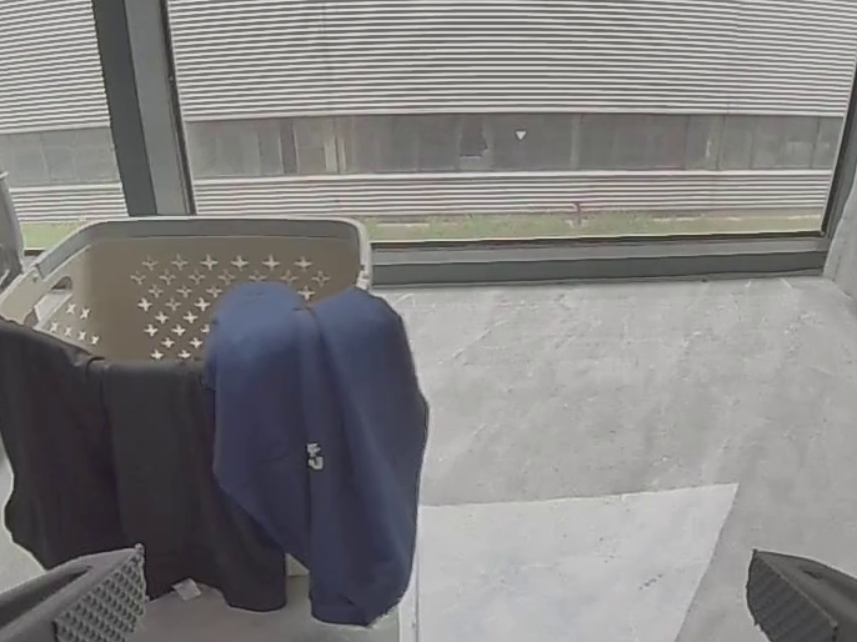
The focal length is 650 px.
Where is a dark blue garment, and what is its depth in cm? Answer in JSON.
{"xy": [322, 410], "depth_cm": 51.3}
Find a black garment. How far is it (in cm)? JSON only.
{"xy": [190, 530], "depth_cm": 57.6}
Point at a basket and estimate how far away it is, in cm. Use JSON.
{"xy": [131, 290], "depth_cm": 79.3}
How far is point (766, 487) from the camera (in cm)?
79.4
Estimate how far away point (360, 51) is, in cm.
119.7
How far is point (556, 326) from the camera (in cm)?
116.8
